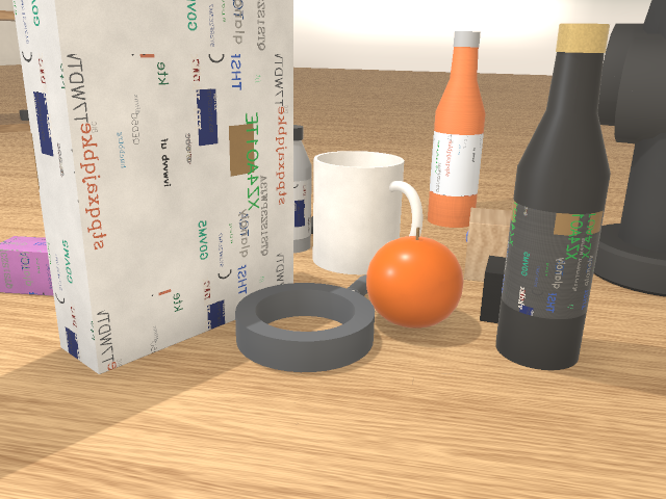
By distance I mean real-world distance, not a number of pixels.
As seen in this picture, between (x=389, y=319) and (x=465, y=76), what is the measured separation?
14.46 inches

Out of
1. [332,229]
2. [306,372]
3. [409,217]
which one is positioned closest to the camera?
[306,372]

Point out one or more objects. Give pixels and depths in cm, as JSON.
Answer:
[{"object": "mug", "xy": [358, 208], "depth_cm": 57.6}, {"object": "bottle", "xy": [458, 138], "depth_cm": 72.2}]

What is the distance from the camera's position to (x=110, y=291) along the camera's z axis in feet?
1.32

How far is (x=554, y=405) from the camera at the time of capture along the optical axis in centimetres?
38.8

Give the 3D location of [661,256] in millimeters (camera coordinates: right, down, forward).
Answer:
(305, 6, 563)

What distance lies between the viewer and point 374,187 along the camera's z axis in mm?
571

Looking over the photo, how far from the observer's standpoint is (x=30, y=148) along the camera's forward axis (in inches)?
47.95

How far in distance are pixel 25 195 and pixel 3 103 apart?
134.7 cm

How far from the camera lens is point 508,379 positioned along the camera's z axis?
417mm

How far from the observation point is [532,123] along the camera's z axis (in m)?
1.79

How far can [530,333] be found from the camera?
0.43 metres

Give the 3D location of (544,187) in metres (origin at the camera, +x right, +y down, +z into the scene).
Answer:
(0.137, -0.040, 0.394)

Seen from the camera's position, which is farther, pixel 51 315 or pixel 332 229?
pixel 332 229

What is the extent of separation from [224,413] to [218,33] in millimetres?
254

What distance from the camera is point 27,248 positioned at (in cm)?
52.5

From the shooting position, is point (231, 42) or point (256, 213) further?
point (256, 213)

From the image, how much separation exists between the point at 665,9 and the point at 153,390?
539 millimetres
